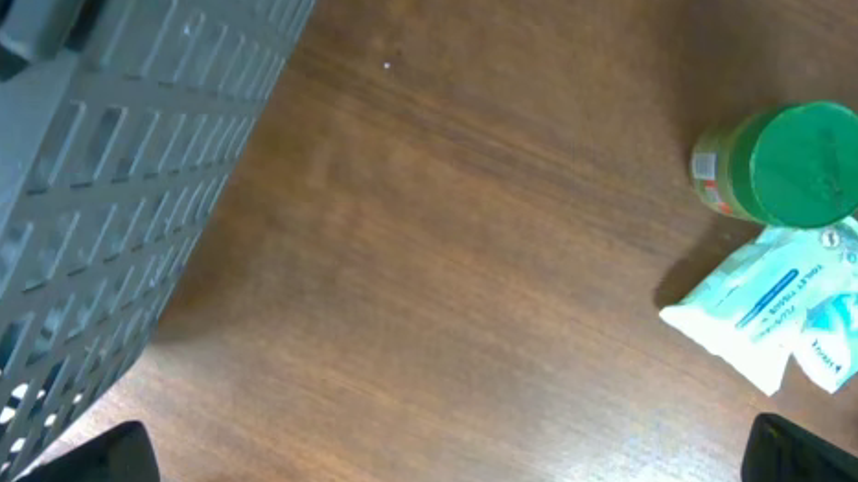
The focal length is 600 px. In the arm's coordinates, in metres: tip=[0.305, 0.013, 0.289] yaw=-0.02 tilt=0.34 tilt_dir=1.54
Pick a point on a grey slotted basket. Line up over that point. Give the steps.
Grey slotted basket: pixel (98, 140)
Spot straight below the gripper: (453, 241)
Offset right in the picture ≈ -0.107 m
Offset up in the picture ≈ 0.053 m
Picture right, in the arm's axes = (cos(yaw), sin(yaw)) = (cos(-0.02), sin(-0.02)) = (1.000, -0.020)
Picture up, in the arm's axes = (-sin(yaw), cos(yaw)) = (0.020, 1.000)
Move = offset right * picture right + offset up * picture up = -0.107 * (1.000, -0.020) + 0.053 * (0.020, 1.000) = (-0.106, 0.055) m
Target = tip + move = (0.305, 0.013) + (-0.106, 0.055) = (0.199, 0.068) m
Length of the move = sqrt((-0.106)^2 + 0.055^2) = 0.119 m
Lined up already (within 0.02 m)? 0.119 >= 0.02, so no
